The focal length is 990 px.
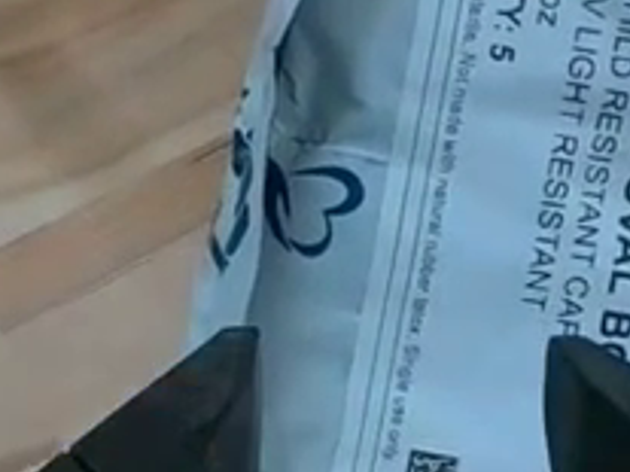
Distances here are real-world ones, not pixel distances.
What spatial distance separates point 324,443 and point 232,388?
0.07 m

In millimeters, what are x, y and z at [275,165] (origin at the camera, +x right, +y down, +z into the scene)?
(-6, -11, 149)

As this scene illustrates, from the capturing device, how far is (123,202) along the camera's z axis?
19.8cm

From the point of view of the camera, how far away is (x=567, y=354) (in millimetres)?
105

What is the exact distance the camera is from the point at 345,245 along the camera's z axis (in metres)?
0.15

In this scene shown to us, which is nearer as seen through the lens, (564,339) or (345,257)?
(564,339)

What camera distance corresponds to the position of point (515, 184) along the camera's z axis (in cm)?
14.6

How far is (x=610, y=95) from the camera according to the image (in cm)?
14.4

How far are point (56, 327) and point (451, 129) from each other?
100 mm

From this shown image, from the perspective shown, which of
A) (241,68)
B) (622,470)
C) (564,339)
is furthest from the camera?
(241,68)

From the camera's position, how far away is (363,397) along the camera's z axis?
15.3 centimetres

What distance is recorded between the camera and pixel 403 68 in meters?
0.14

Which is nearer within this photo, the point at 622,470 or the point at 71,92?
the point at 622,470

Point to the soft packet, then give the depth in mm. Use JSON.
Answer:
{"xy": [625, 178], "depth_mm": 146}

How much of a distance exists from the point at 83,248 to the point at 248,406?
11.1 cm

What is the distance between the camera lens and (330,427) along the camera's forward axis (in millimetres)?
154

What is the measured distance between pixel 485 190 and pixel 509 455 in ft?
0.14

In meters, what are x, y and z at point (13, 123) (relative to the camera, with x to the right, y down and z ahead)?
(-0.060, -0.023, 0.198)
